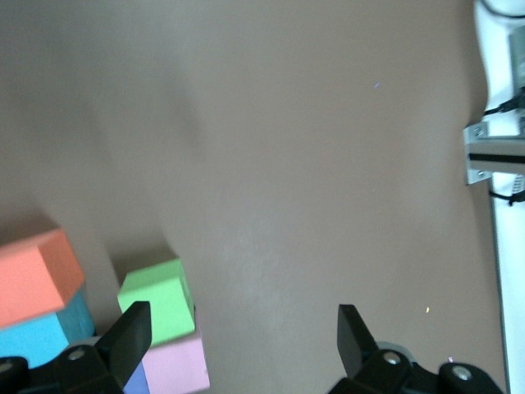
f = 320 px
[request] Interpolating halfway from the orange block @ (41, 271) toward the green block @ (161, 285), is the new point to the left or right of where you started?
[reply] Right
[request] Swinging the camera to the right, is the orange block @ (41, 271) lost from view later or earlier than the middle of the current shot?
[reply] Earlier
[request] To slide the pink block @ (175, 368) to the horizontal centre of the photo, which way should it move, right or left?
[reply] Right
